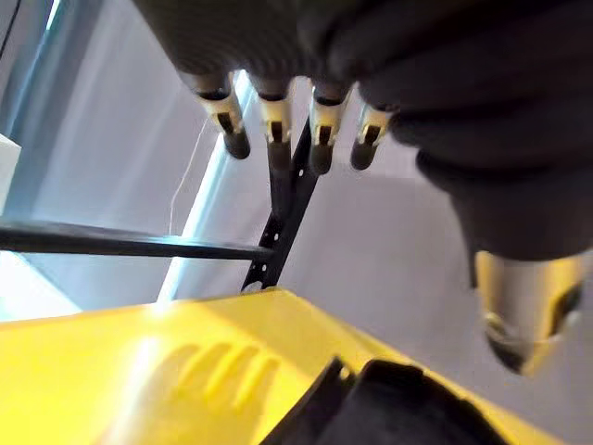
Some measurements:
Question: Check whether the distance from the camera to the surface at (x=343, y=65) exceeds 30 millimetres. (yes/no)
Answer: yes

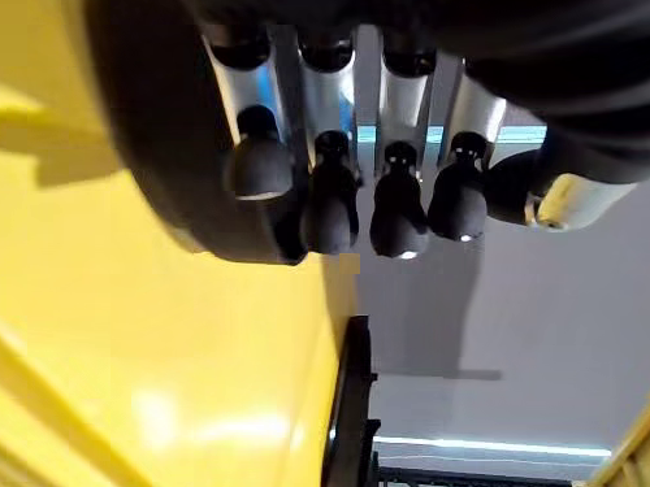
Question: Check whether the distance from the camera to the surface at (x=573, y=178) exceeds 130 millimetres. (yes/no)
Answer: no

